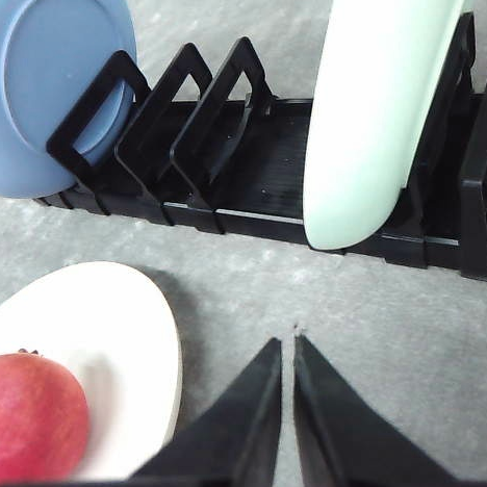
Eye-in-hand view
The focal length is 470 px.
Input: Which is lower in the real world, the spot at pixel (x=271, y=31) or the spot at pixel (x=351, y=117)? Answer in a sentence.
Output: Of the spot at pixel (x=271, y=31) and the spot at pixel (x=351, y=117), the spot at pixel (x=271, y=31) is lower.
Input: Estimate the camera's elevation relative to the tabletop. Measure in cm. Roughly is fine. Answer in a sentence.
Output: The camera is 23cm above the tabletop.
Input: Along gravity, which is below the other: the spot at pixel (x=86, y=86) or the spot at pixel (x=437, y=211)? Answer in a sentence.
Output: Of the spot at pixel (x=86, y=86) and the spot at pixel (x=437, y=211), the spot at pixel (x=437, y=211) is lower.
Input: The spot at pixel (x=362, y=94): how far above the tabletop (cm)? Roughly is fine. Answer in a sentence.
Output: The spot at pixel (x=362, y=94) is 14cm above the tabletop.
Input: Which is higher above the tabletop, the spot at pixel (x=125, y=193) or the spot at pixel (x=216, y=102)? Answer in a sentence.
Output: Of the spot at pixel (x=125, y=193) and the spot at pixel (x=216, y=102), the spot at pixel (x=216, y=102) is higher.
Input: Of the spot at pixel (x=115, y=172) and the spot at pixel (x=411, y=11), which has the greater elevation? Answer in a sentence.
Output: Of the spot at pixel (x=115, y=172) and the spot at pixel (x=411, y=11), the spot at pixel (x=411, y=11) is higher.
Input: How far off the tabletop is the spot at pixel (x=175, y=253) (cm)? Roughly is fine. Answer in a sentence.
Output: Relative to the tabletop, the height of the spot at pixel (x=175, y=253) is 0cm.
